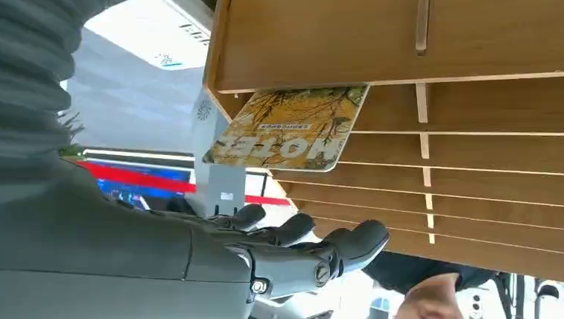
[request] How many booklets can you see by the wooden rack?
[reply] Just one
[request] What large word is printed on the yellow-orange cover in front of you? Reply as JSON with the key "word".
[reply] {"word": "NOTES"}
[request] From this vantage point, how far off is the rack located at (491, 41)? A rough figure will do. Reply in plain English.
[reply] It's 104 millimetres away.
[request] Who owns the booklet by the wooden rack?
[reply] I can't tell who owns it from the photo.
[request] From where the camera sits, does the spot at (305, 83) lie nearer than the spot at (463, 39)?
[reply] no
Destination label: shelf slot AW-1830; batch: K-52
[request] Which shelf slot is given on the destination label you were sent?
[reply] AW-1830
